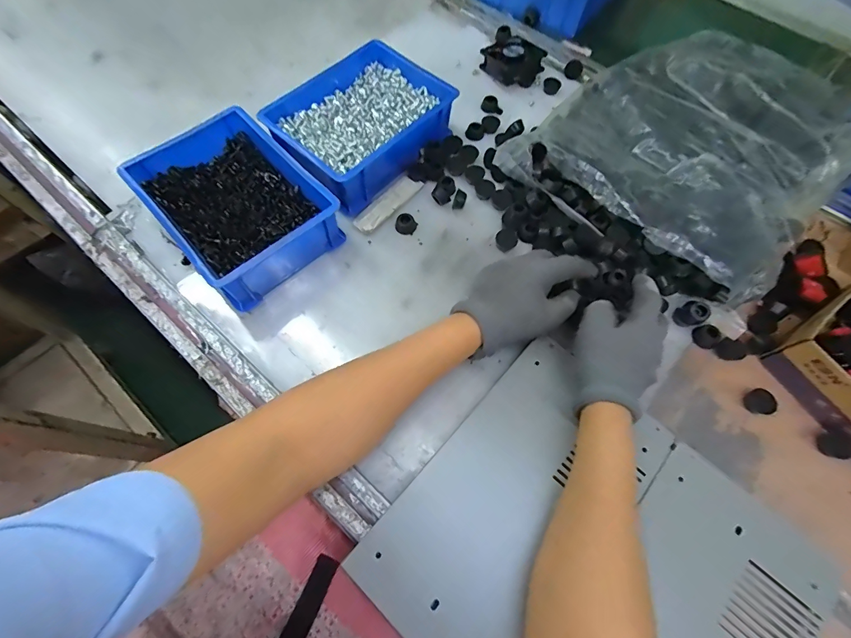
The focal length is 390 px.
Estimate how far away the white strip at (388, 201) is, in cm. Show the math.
Edges: (358, 230), (413, 180)
True size ≈ 8.8 cm
Apparent size = √((413 − 358)² + (230 − 180)²) = 74 px
Distance = focal length × true size ÷ apparent size = 390 × 8.8 ÷ 74 = 46.4 cm
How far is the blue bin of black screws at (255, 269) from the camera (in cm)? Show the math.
Edges: (186, 131), (299, 271)
True size ≈ 19.9 cm
Apparent size = √((299 − 186)² + (271 − 131)²) = 180 px
Distance = focal length × true size ÷ apparent size = 390 × 19.9 ÷ 180 = 43.1 cm
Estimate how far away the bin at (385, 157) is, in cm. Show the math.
Edges: (304, 168), (419, 65)
True size ≈ 19.1 cm
Apparent size = √((419 − 304)² + (168 − 65)²) = 154 px
Distance = focal length × true size ÷ apparent size = 390 × 19.1 ÷ 154 = 48.4 cm
